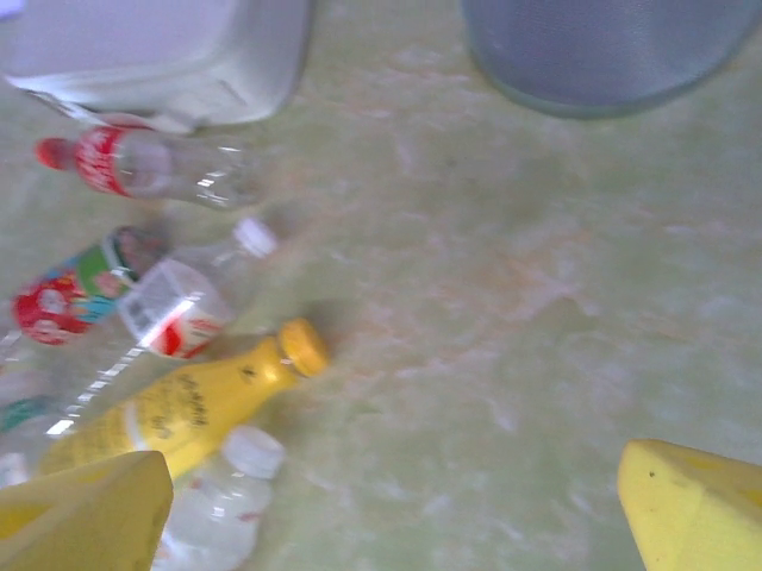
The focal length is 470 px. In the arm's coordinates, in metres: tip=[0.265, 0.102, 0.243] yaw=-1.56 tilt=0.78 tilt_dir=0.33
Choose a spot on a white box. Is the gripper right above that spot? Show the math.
White box: pixel (181, 66)
Where the gripper would land: (498, 438)
Offset right in the picture: about -0.208 m
Offset up in the picture: about 0.280 m
Picture right, in the arm's axes = (cos(yaw), sin(yaw)) = (cos(-1.56), sin(-1.56)) = (0.011, -1.000)
Picture up, in the arm's axes = (-sin(yaw), cos(yaw)) = (1.000, 0.011)
Move = offset right * picture right + offset up * picture up = -0.208 * (0.011, -1.000) + 0.280 * (1.000, 0.011) = (0.278, 0.211) m
Target = tip + move = (0.265, 0.102) + (0.278, 0.211) = (0.543, 0.313) m
Distance to move = sqrt(0.278^2 + 0.211^2) = 0.349 m
Lined up (within 0.02 m)? 0.349 >= 0.02, so no
